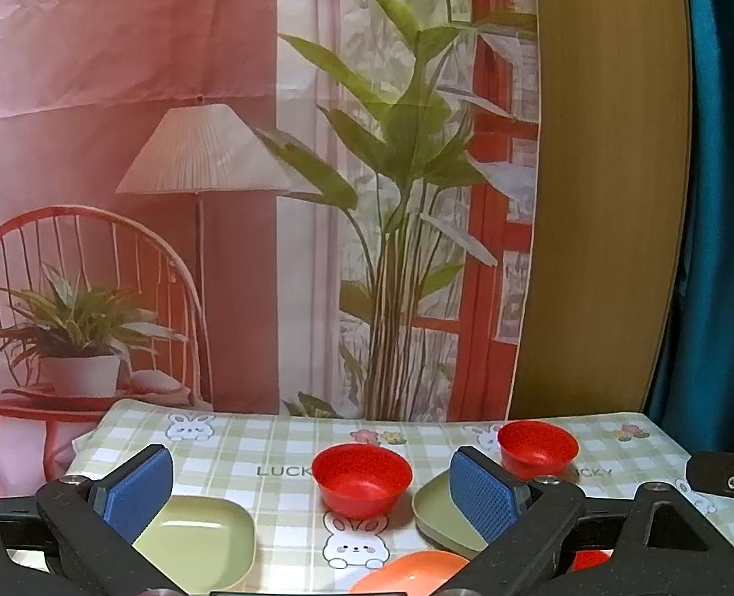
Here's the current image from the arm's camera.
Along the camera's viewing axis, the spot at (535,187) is 74.4cm out.
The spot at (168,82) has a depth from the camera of 60.7cm.
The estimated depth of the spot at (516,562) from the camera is 6.9cm.
